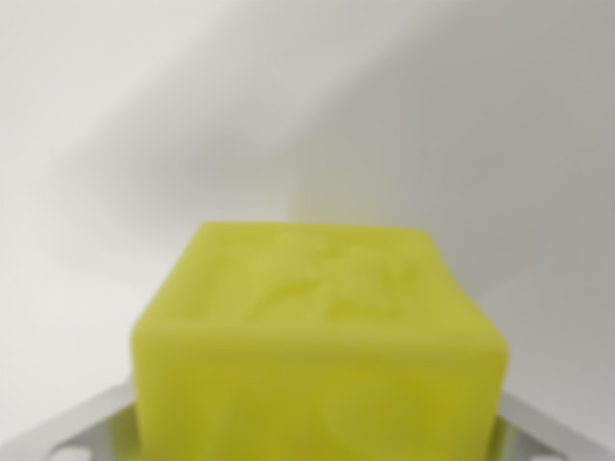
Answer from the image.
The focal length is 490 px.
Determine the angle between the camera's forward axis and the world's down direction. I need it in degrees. 18
